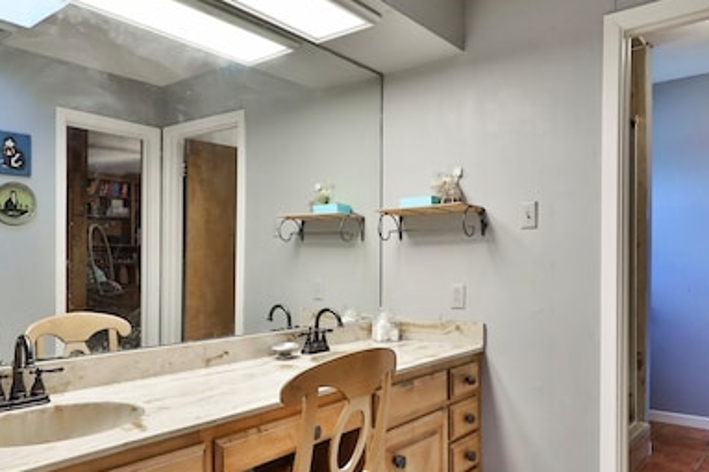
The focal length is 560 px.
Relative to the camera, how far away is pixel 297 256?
8.52ft

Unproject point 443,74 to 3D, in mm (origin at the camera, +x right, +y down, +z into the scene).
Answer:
(421, -764, 2769)

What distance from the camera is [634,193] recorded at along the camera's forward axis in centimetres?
332

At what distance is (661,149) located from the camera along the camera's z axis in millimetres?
4218

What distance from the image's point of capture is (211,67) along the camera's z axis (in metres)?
2.26

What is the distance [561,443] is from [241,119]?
194cm

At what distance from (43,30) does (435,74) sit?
1.71 m

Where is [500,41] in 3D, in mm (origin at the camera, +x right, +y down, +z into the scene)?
(654, -867, 2620)

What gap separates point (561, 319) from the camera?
2.39 metres

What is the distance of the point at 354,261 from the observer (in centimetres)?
284

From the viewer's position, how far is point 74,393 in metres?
1.61

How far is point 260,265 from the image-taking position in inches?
95.8

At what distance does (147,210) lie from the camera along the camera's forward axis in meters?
1.99

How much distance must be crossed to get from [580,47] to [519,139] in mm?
431

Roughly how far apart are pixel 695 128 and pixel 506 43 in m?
2.28

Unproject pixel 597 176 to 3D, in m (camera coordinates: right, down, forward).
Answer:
(0.98, -0.23, 2.33)

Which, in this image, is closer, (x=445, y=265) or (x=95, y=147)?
(x=95, y=147)

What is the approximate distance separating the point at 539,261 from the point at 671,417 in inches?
99.4

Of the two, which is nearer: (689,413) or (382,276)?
(382,276)

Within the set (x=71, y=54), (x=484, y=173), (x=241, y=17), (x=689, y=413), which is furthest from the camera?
(x=689, y=413)

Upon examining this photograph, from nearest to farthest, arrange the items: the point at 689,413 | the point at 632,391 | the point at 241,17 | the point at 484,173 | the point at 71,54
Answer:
the point at 71,54 → the point at 241,17 → the point at 484,173 → the point at 632,391 → the point at 689,413

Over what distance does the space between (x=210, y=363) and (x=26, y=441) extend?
734mm

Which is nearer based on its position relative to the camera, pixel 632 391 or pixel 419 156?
pixel 419 156
